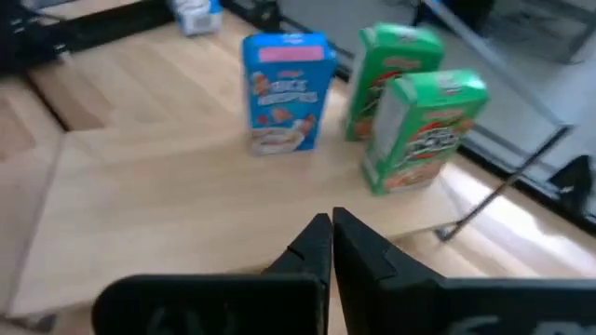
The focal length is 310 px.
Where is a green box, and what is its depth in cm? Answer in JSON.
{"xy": [433, 101], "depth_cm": 23.0}
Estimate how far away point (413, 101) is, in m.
0.227
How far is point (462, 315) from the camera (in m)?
0.037
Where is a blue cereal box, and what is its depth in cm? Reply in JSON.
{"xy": [289, 60], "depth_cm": 24.4}
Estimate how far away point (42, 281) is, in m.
0.239
